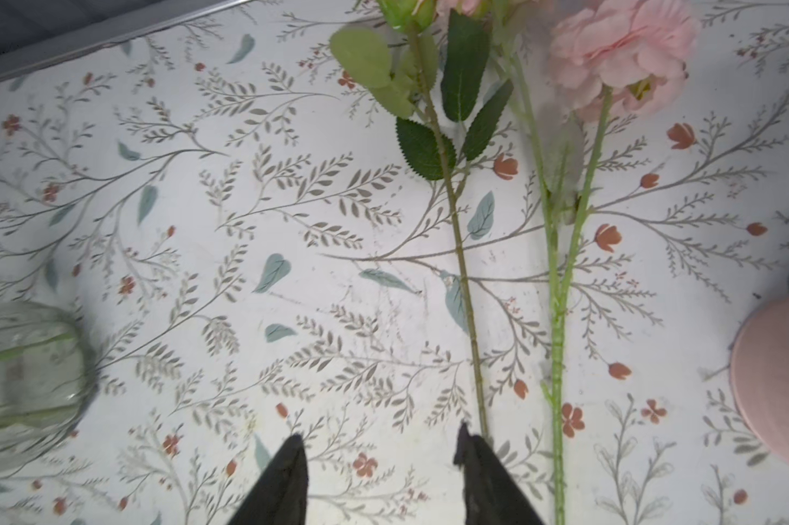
Please give the horizontal and the vertical move that line up the jaws with the thin green stem at x=413, y=34. Round it. Write numbers in words.

right one inch; up four inches

Compute the distance along the gripper's forward axis from the finger tips to the ruffled pale pink bloom at x=623, y=44. Round it. Write numbers in words.

six inches

Question for the scene: gripper goes 6 inches ahead in its facing direction — is the thin green stem at x=413, y=34 still beyond it? True or false?

true

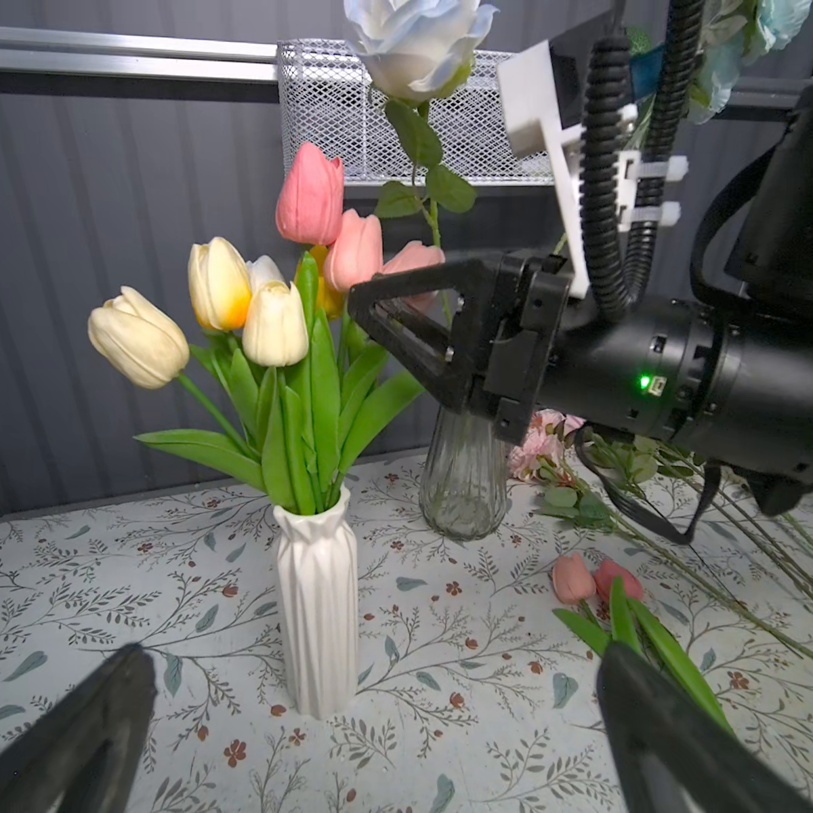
Please give the horizontal and the vertical move that line up the jaws with the pink tulip at x=309, y=204. Round it. Write numbers in words.

left one inch; up three inches

Compute the distance along the gripper's forward axis from the finger tips to the pale blue rose at x=418, y=40. Round it. Write numbers in words.

eight inches

Question for the scene: gripper goes 5 inches ahead in its facing direction — is the pink tulip at x=309, y=204 still beyond it? True or false?

true

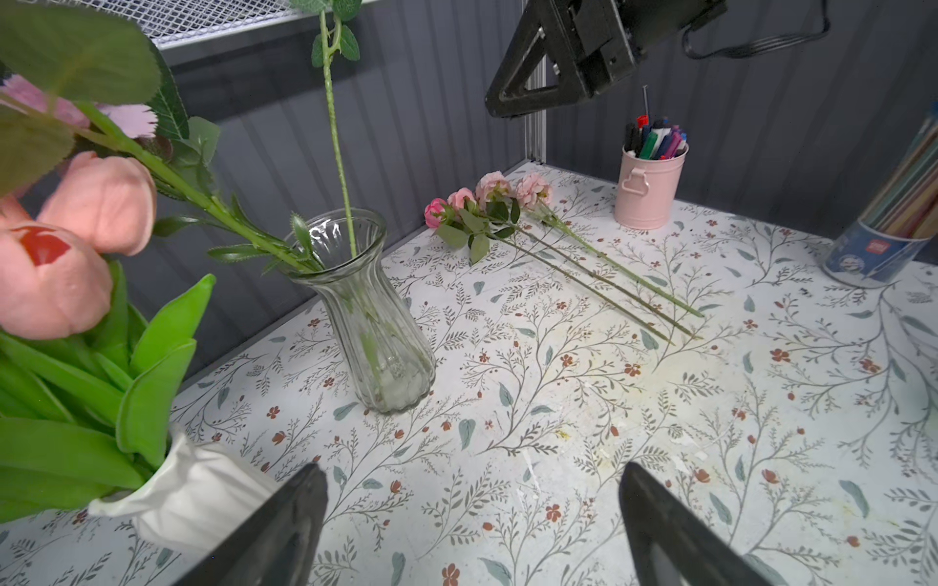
Please give the horizontal and the vertical move that line up the jaws with the green stem at x=324, y=29. Round it. Write numbers in words.

left five inches; up six inches

Compute the distance along the gripper's forward axis from the finger tips to the small pink bloom at x=102, y=202. Round it. Write numbers in words.

three inches

Question for the scene: gripper goes 5 inches ahead in its facing direction — is the green stem at x=324, y=29 still beyond it? True or false?

true

